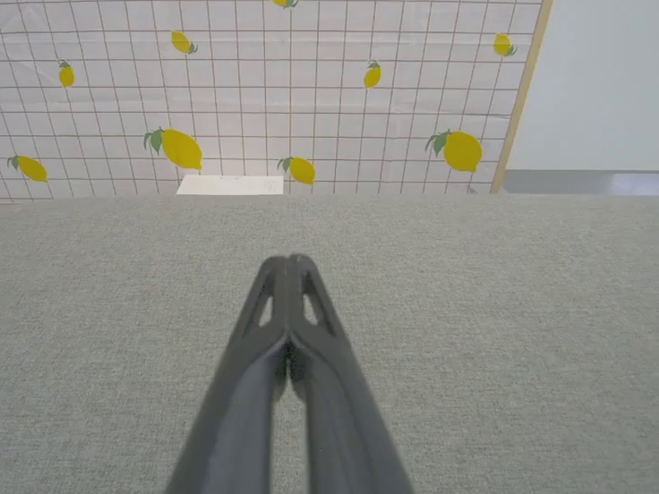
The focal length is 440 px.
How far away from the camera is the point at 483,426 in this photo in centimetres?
22.1

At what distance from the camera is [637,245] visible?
37.0 centimetres

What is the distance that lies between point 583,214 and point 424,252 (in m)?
0.173

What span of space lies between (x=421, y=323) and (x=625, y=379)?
0.353ft

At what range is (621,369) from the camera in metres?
0.256

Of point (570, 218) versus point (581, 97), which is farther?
point (581, 97)

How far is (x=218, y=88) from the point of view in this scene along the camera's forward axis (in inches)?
32.24

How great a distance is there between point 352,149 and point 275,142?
0.161m

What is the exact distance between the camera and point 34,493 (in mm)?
179

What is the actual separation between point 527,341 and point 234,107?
2.390 ft

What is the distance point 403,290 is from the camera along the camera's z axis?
0.989ft

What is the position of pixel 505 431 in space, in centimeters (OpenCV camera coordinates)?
(8.3, 8.9, 22.0)

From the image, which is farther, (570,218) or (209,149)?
(209,149)

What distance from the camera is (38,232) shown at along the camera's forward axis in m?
0.355

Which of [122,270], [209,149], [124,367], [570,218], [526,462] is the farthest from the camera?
[209,149]

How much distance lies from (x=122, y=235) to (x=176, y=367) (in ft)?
0.537

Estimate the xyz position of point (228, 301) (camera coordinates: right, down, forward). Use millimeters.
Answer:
(-67, 36, 283)

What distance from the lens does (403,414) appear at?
0.223 m

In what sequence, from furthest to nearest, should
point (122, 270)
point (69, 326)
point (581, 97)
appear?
point (581, 97) > point (122, 270) > point (69, 326)

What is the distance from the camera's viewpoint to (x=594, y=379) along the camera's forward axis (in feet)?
0.819

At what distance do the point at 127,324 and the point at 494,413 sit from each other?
0.215 m

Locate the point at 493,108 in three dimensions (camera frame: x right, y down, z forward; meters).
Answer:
(0.320, -0.273, 0.895)

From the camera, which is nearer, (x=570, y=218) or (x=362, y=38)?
(x=570, y=218)
